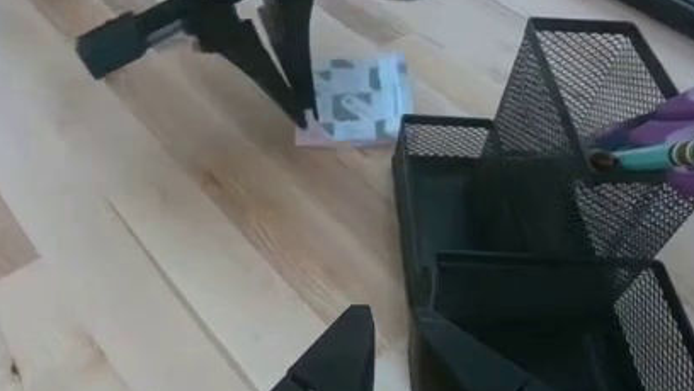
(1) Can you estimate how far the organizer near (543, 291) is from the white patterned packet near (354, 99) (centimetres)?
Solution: That's roughly 18 cm.
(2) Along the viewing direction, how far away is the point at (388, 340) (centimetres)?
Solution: 26 cm, roughly.
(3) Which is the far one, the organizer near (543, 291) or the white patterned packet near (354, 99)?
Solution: The white patterned packet is further.
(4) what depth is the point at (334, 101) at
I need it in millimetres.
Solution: Looks like 358 mm.
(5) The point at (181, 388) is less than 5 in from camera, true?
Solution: No.
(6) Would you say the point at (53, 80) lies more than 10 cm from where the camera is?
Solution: Yes.
